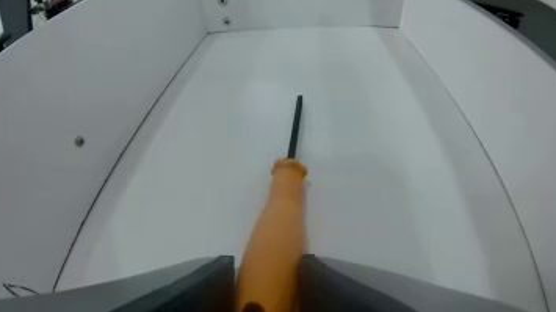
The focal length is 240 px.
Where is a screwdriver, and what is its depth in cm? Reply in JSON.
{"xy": [268, 273], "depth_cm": 9.8}
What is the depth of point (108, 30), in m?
0.163
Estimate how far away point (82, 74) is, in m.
0.142
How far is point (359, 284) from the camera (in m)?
0.068
